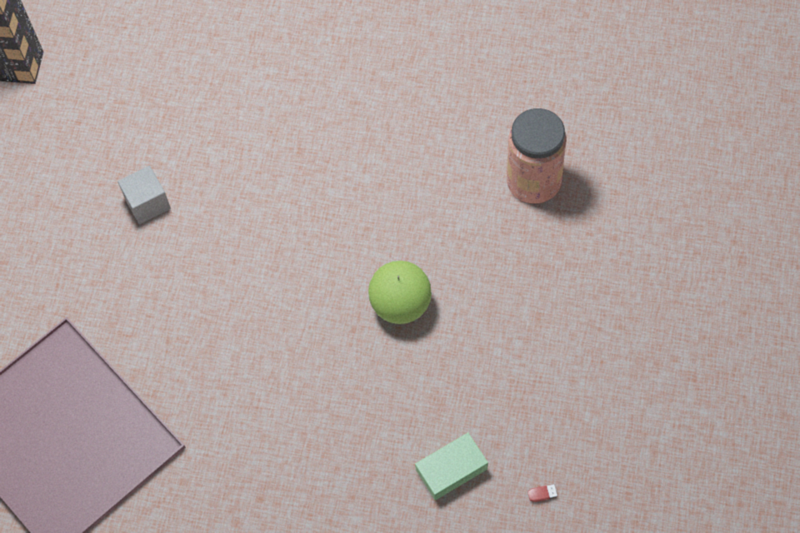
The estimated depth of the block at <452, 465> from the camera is 6.1 ft.
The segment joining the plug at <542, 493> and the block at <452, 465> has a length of 0.4 ft.
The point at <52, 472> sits 6.2 ft from the camera.
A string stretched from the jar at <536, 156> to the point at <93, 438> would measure 2.1 ft.
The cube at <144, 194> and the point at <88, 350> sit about 0.7 ft from each other.
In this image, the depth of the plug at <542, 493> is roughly 6.0 ft.
